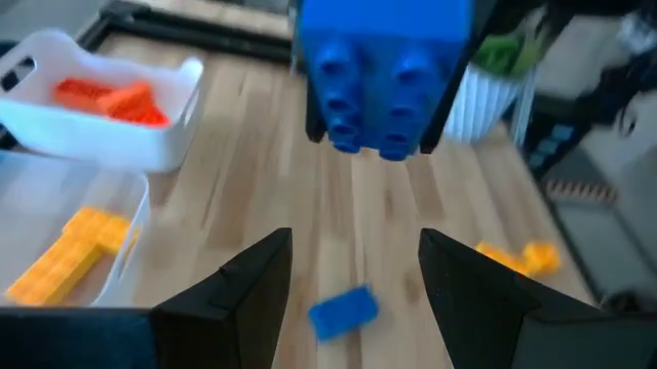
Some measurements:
In a mirror-image copy of this picture, where would the orange-yellow brick @ x=46, y=282 be relative to the blue block @ x=339, y=316: right or left?
=> right
If the arm was aimed at the blue block @ x=339, y=316 but stopped at the orange-yellow brick @ x=46, y=282, on which side of its target did it miss, left or right?
=> left
